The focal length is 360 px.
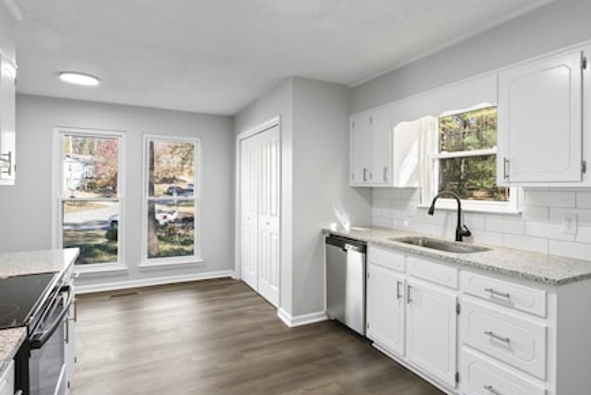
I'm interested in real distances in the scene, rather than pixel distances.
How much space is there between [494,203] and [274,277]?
252 cm

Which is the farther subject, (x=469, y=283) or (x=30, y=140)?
(x=30, y=140)

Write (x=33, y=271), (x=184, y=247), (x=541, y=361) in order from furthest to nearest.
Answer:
(x=184, y=247), (x=33, y=271), (x=541, y=361)

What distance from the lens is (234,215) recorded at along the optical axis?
18.6ft

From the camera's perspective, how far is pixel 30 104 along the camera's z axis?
4.57 m

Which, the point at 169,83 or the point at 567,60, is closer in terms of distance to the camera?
the point at 567,60

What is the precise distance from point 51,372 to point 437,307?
2.17m

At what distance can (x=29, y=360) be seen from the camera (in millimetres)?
1330

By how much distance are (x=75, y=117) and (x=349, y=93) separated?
3.53 meters

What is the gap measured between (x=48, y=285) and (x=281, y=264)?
2.32 metres

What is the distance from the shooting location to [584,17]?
6.37 feet

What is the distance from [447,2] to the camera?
216cm

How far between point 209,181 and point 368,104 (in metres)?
2.84

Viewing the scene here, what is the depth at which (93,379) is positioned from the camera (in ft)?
8.93

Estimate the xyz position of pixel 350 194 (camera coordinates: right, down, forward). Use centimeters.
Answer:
(62, -5, 396)

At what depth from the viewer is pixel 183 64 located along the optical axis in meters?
3.38

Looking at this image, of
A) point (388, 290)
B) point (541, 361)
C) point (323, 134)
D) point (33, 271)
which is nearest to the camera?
point (541, 361)

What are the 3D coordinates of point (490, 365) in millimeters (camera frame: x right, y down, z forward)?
(1140, 972, 2078)

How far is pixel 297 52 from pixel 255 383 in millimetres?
2603

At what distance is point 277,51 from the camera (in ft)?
9.84

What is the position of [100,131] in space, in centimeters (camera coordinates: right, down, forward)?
(-258, -89, 490)

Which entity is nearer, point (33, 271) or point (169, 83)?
point (33, 271)

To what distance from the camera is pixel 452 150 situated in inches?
124
